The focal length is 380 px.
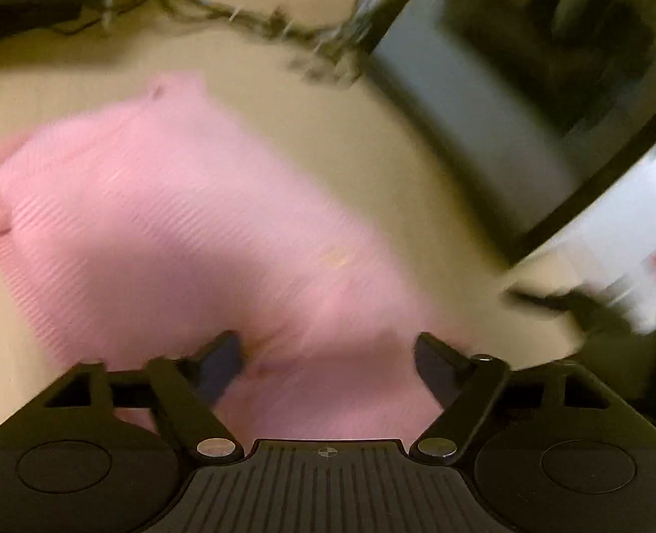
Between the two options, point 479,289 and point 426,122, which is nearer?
point 479,289

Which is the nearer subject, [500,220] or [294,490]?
[294,490]

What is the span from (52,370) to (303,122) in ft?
0.94

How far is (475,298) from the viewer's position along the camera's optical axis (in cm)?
31.2

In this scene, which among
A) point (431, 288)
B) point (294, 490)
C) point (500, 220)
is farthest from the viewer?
point (500, 220)

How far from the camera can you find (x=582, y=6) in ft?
0.82

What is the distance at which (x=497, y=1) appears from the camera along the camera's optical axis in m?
0.32

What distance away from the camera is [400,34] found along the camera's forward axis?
419mm

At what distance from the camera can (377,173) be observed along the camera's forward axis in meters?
0.34

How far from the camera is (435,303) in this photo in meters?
0.28

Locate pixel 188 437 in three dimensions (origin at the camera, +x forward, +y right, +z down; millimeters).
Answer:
(64, -27, 34)

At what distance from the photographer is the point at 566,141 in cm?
29.9

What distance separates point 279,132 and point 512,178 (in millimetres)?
242

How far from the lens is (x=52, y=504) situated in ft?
0.13

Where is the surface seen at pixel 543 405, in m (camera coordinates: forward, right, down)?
(0.070, 0.048, 0.032)

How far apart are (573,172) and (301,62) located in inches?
12.96

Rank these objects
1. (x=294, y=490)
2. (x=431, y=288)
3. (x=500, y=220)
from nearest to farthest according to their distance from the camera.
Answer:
(x=294, y=490)
(x=431, y=288)
(x=500, y=220)

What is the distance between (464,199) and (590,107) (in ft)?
0.60

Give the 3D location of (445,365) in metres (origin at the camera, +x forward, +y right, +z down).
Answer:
(0.110, 0.036, 0.031)

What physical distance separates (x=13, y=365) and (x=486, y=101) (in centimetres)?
45.8

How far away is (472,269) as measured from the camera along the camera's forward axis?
335 millimetres

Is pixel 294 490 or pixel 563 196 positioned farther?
pixel 563 196

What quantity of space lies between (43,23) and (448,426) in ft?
1.39
